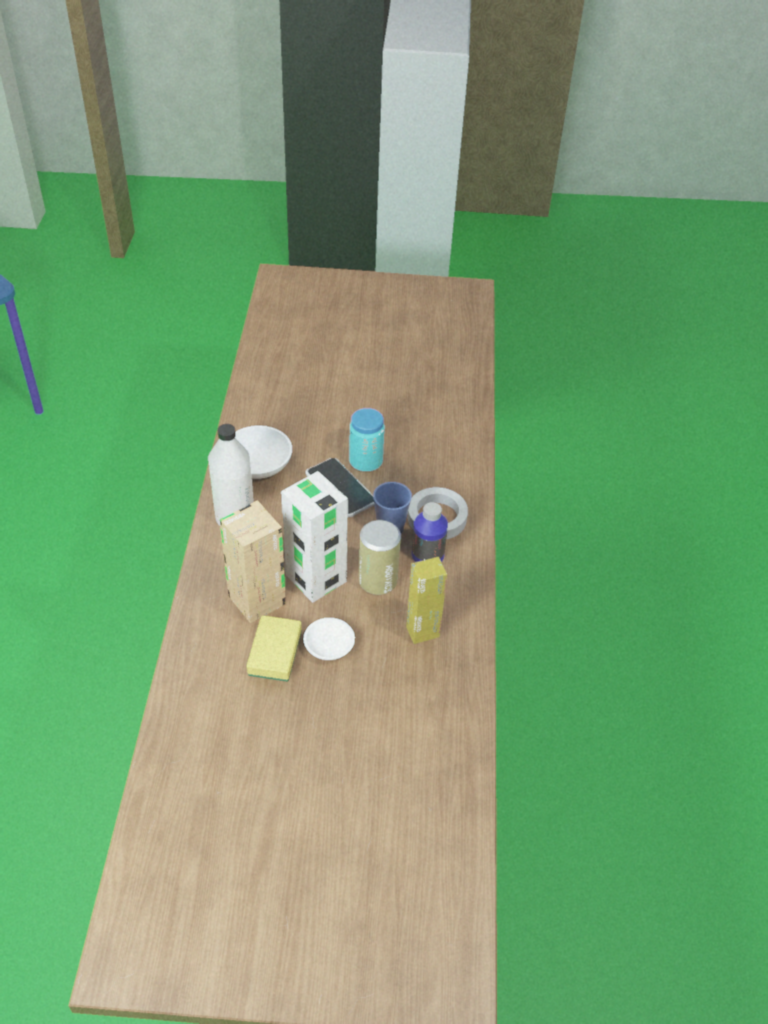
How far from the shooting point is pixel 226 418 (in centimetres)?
208.1

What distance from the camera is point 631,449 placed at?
3311 millimetres

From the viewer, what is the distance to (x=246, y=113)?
13.483 ft

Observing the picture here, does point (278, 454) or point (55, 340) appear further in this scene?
point (55, 340)

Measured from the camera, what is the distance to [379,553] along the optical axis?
67.41 inches

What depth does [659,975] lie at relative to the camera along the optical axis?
2223 millimetres

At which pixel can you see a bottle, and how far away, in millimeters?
[230, 473], 1780 millimeters

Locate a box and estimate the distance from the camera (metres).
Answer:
(315, 535), 1.663 metres

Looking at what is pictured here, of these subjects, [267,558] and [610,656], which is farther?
[610,656]

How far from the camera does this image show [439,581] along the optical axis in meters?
1.63

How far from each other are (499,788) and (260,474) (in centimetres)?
104.6

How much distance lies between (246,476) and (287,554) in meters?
0.15

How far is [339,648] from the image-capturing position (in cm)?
171.3

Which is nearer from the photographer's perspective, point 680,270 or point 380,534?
point 380,534

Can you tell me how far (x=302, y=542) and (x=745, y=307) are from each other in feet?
8.86

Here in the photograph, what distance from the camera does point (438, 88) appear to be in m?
2.52

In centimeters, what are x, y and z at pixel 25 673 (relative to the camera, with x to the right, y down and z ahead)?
(-90.2, 40.6, 267.5)

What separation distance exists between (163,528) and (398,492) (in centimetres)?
132.6

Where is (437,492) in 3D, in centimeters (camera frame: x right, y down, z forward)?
(9.7, -3.5, 193.1)
